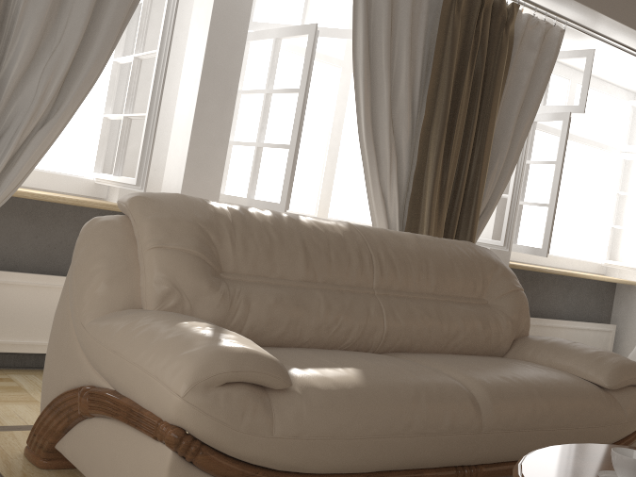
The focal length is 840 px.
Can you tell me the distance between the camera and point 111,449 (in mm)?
2266

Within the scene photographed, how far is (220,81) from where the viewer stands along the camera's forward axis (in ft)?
12.7

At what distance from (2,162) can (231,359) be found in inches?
55.6

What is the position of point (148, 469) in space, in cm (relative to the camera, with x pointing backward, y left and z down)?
(-209, 41, 56)

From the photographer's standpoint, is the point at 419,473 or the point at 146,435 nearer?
the point at 146,435

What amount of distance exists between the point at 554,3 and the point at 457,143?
42.5 inches

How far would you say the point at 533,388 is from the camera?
281 centimetres

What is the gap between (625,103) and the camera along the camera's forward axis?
6.55 m

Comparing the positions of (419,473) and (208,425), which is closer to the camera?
(208,425)

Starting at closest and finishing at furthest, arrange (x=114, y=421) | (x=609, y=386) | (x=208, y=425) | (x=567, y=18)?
(x=208, y=425)
(x=114, y=421)
(x=609, y=386)
(x=567, y=18)

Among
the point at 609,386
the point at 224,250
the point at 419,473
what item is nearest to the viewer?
the point at 419,473

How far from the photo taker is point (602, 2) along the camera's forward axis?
462 cm

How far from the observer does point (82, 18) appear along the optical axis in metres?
3.10

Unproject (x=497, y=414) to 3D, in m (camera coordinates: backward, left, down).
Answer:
(-2.64, -0.57, 0.56)

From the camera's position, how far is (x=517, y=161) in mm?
4889

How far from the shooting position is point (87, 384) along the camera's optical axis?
246 centimetres

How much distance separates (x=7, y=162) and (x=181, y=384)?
146 centimetres

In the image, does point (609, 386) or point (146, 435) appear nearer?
point (146, 435)

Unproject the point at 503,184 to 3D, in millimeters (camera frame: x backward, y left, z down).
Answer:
(-4564, -1026, -299)

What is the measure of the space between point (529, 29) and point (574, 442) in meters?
2.54

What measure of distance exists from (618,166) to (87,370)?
16.9 feet

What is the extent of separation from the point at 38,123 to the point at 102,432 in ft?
4.26

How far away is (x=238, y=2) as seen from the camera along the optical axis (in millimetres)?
3889
